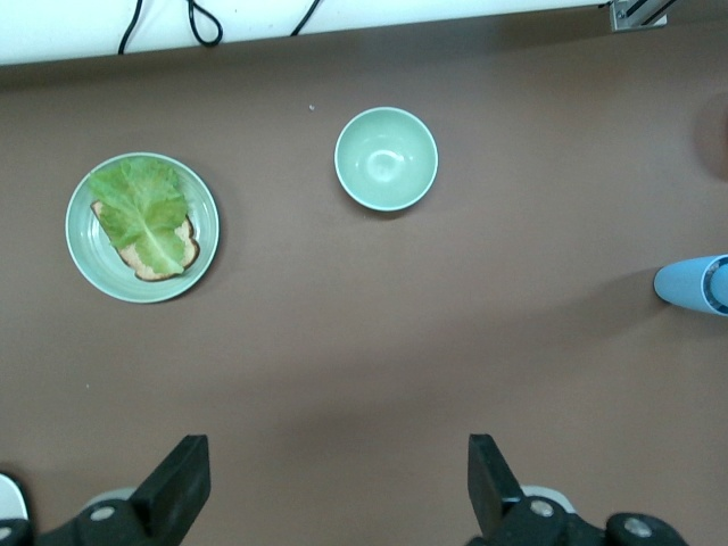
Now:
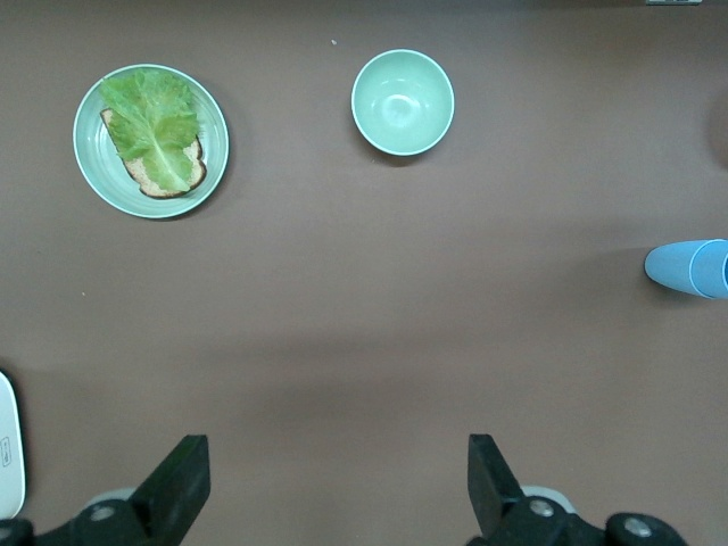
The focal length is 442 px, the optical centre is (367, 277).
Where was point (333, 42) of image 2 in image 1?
[311, 108]
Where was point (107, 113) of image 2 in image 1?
[97, 204]
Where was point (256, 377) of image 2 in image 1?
[270, 450]
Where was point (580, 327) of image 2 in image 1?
[598, 358]
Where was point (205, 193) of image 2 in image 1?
[200, 271]
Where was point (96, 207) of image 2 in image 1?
[93, 297]
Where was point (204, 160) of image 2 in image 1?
[196, 238]
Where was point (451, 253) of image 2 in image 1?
[454, 299]
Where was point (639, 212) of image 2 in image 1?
[640, 234]
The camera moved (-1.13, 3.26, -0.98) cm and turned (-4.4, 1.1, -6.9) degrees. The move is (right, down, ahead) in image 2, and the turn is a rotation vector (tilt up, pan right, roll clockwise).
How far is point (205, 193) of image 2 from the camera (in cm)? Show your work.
Match in image 1: (200, 271)
Lens distortion: small
With the camera's turn undone = (200, 271) rotated by (4.4, -1.1, 6.9) degrees = (193, 216)
Shift in y = 216 - 193 = 23 px
Pixels from centre = 216 - 277 = -61 px
Depth = (focal length * move down - pixels from centre * move ahead) / shift = (442 * 3.26 - (-61) * (-0.98)) / 23 = (1440.92 - 59.78) / 23 = 1381.14 / 23 = 60.0 cm
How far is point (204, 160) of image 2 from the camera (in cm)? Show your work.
Match in image 1: (196, 238)
Lens distortion: small
With the camera's turn undone = (196, 238) rotated by (4.4, -1.1, 6.9) degrees = (192, 182)
Shift in y = 182 - 160 = 22 px
Pixels from centre = 182 - 277 = -95 px
Depth = (focal length * move down - pixels from centre * move ahead) / shift = (442 * 3.26 - (-95) * (-0.98)) / 22 = (1440.92 - 93.1) / 22 = 1347.82 / 22 = 61.3 cm
